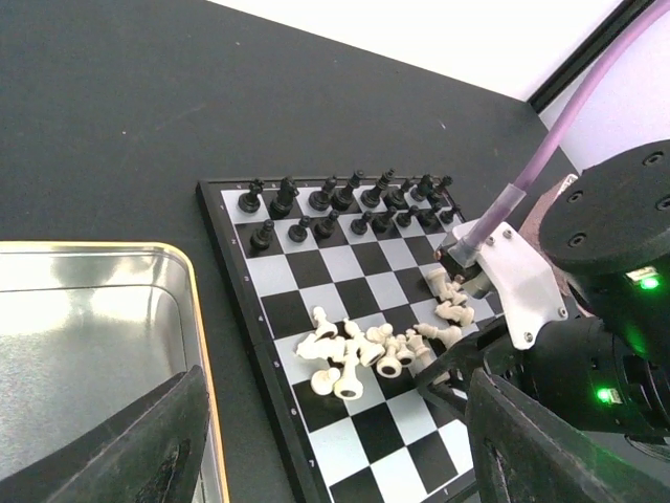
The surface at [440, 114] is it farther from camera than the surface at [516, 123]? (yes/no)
No.
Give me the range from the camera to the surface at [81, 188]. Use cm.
About 29.0cm.
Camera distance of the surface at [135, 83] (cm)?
About 36.9cm.
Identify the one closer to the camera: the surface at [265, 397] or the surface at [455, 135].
The surface at [265, 397].
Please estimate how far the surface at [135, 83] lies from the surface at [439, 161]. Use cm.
About 35.5cm.
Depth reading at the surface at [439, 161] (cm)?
About 52.9cm.
